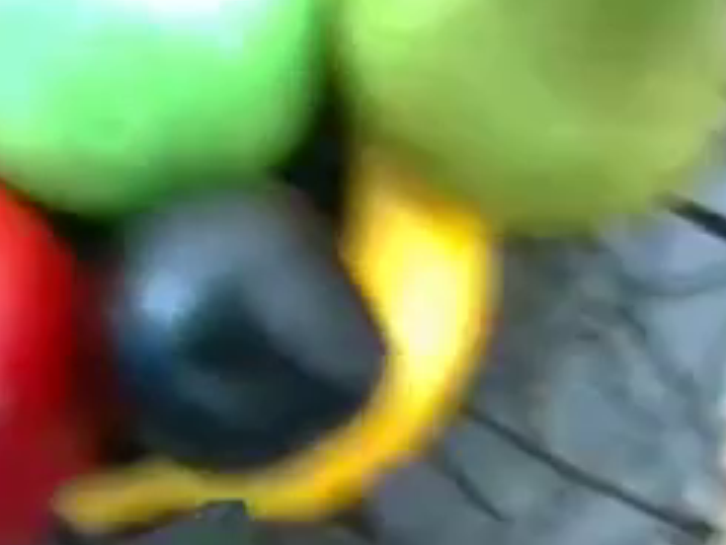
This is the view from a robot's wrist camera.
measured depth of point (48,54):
0.17 m.
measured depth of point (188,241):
0.17 m.
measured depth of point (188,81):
0.18 m.
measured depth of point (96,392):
0.19 m.
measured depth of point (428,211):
0.21 m.
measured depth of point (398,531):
0.25 m.
